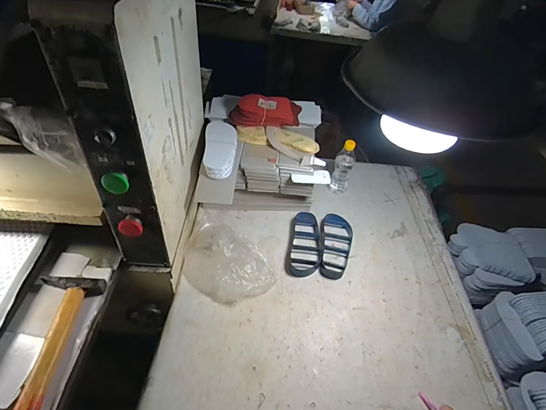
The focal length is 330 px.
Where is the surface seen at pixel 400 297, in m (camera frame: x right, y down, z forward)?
(0.314, 0.227, 0.800)

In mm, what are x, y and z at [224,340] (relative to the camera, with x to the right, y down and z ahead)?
(-103, 290, 695)

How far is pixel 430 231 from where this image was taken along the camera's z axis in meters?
0.976

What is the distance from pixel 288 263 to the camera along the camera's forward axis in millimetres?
843

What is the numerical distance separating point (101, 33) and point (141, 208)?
28.7cm

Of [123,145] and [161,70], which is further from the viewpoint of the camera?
[161,70]

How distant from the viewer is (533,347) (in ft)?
3.005

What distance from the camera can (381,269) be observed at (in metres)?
0.858

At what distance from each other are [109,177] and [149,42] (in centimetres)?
21.3

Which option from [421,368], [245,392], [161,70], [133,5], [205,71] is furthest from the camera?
[205,71]

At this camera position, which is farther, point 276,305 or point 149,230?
point 276,305

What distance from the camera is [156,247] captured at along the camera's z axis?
0.636 metres

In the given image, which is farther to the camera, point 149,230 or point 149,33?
point 149,230

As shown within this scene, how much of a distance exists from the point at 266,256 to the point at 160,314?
0.955ft

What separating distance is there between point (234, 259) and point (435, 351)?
1.642 ft

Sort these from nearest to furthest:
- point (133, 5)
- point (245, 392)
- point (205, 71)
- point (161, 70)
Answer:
1. point (133, 5)
2. point (161, 70)
3. point (245, 392)
4. point (205, 71)

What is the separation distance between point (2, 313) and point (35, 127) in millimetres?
323

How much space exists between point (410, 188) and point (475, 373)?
59.8 cm

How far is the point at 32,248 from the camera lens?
636 millimetres

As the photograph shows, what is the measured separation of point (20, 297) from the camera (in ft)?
1.918

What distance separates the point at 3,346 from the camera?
1.774 ft

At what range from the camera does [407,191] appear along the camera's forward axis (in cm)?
110.4

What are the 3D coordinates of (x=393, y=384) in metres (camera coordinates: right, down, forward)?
(0.244, 0.366, 0.661)
